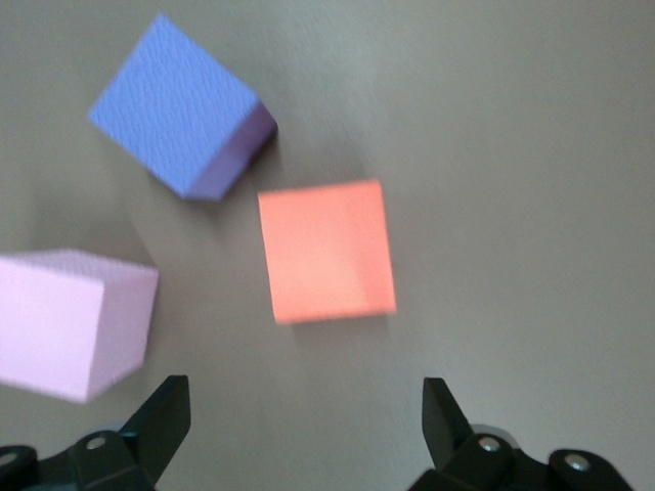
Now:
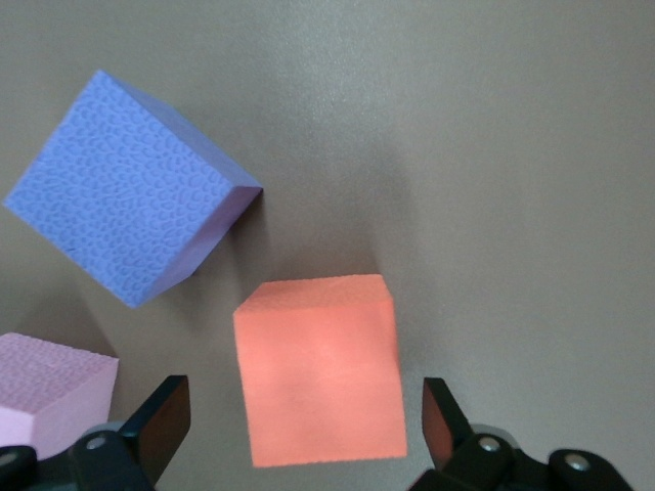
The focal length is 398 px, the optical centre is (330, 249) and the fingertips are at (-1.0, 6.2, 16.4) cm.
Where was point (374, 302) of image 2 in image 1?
[366, 184]
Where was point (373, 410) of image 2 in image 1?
[368, 272]
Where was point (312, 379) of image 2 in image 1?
[321, 247]
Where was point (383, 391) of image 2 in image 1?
[376, 256]
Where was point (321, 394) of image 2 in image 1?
[328, 259]
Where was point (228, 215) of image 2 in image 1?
[252, 136]
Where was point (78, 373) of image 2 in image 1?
[128, 273]
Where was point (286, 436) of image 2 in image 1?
[300, 294]
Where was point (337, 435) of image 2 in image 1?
[340, 294]
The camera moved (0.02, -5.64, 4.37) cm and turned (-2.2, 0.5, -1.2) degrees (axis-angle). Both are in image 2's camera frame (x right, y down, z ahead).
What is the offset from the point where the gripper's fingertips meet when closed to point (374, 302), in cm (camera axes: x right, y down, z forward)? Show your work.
Same point in image 1: (366, 184)
Lens distortion: small
With the camera's turn undone = (366, 184) rotated by (2.2, -0.5, 1.2) degrees = (364, 169)
Parallax in y = 169 - 302 = -133 px
Pixels from centre = 169 - 249 = -80 px
Depth = (focal length * move down - pixels from centre * move ahead) / parallax = (398 * (-5.64) - (-80) * 4.37) / (-133) = (-2244.72 - (-349.6)) / (-133) = -1895.12 / (-133) = 14.2 cm
Right of the camera = (x - centre x) * depth / focal length = (374 - 330) * 14.2 / 398 = 1.6 cm
Down from the camera = (y - centre y) * depth / focal length = (302 - 249) * 14.2 / 398 = 1.9 cm
From the fingertips = (right, down, depth) - fingertips = (1.6, 1.9, 14.2) - (-1.0, 6.2, 16.4) = (2.6, -4.3, -2.2) cm
Between the fingers? no
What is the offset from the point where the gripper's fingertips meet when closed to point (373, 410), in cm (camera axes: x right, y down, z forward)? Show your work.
Same point in image 1: (368, 272)
Lens distortion: small
With the camera's turn undone = (368, 272) rotated by (2.2, -0.5, 1.2) degrees = (364, 257)
Parallax in y = 257 - 410 = -153 px
Pixels from centre = 257 - 249 = 8 px
Depth = (focal length * move down - pixels from centre * move ahead) / parallax = (398 * (-5.64) - 8 * 4.37) / (-153) = (-2244.72 - 34.96) / (-153) = -2279.68 / (-153) = 14.9 cm
Right of the camera = (x - centre x) * depth / focal length = (373 - 330) * 14.9 / 398 = 1.6 cm
Down from the camera = (y - centre y) * depth / focal length = (410 - 249) * 14.9 / 398 = 6.0 cm
From the fingertips = (right, down, depth) - fingertips = (1.6, 6.0, 14.9) - (-1.0, 6.2, 16.4) = (2.6, -0.2, -1.5) cm
Between the fingers? maybe
